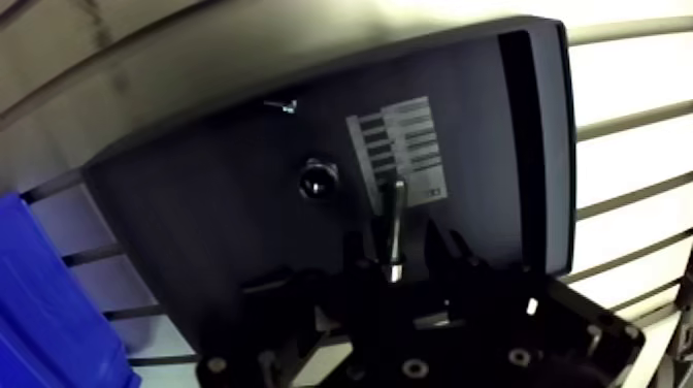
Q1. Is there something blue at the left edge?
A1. Yes, there is.

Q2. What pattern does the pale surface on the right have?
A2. It has long pale slats separated by dark gaps.

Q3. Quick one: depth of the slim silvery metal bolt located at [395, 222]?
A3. The distance from the camera to the slim silvery metal bolt located at [395, 222] comes out to 17.7 cm.

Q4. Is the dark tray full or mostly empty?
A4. It is mostly empty, with only a few small items in it.

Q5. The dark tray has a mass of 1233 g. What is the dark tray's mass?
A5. The dark tray's mass is 1233 g.

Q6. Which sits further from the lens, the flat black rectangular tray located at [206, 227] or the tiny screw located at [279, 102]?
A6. Between the tiny screw located at [279, 102] and the flat black rectangular tray located at [206, 227], the object deeper in the scene is the flat black rectangular tray.

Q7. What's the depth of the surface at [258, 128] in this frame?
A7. The camera sees the surface at [258, 128] at a depth of 16.7 cm.

